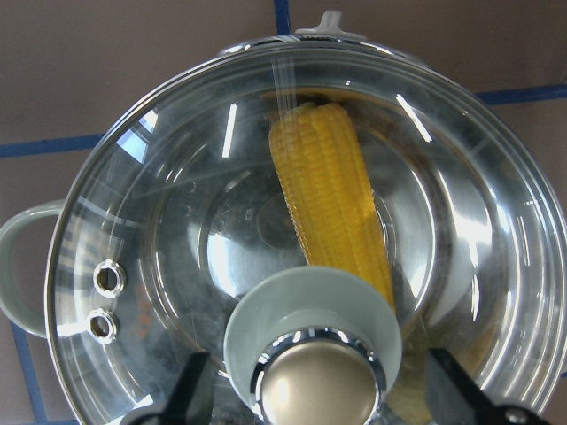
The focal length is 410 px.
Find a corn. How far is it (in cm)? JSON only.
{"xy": [314, 142], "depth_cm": 21.2}
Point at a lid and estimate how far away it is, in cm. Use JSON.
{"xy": [174, 225], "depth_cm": 25.6}
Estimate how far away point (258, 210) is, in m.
0.28
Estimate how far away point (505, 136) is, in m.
0.17
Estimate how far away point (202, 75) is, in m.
0.17
